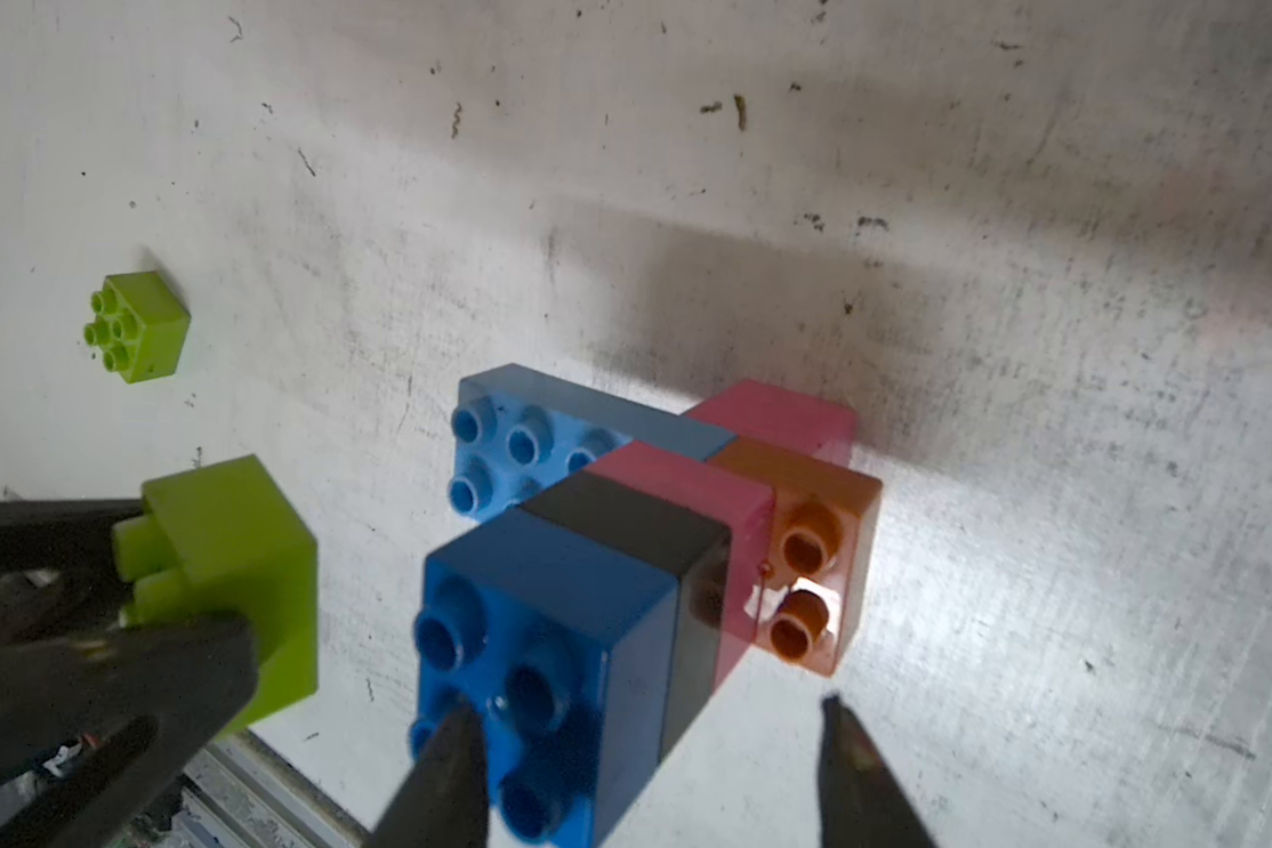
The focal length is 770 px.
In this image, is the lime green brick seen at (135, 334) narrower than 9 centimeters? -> yes
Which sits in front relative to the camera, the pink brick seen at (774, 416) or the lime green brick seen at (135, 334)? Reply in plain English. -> When the pink brick seen at (774, 416) and the lime green brick seen at (135, 334) are compared by distance to the camera, the closer is the pink brick.
